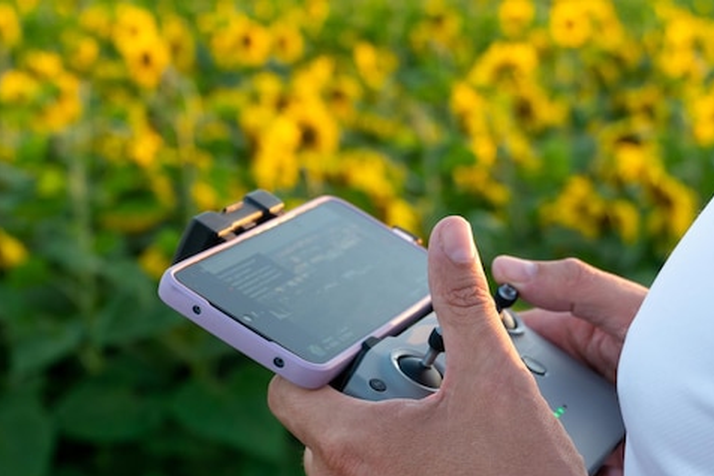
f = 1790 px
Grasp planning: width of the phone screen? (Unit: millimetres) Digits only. 65
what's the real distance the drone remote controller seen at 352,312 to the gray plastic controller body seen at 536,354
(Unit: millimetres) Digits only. 87
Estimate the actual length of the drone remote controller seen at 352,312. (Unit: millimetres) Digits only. 198
